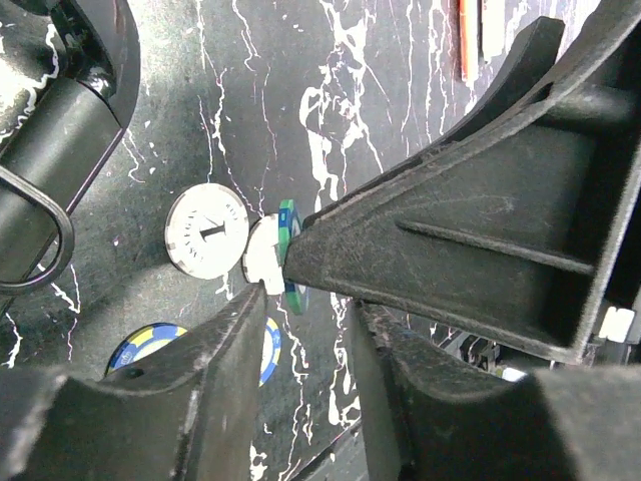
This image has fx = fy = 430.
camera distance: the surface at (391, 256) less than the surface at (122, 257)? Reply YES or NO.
YES
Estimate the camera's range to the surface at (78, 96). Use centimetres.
11.6 centimetres
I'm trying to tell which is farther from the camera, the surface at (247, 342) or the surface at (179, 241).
the surface at (179, 241)
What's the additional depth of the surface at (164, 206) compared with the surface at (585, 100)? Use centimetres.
6.4 centimetres
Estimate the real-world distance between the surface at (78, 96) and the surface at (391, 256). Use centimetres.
9.6 centimetres
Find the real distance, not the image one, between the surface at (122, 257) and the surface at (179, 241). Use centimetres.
2.3 centimetres
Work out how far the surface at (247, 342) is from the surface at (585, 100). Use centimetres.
10.0 centimetres
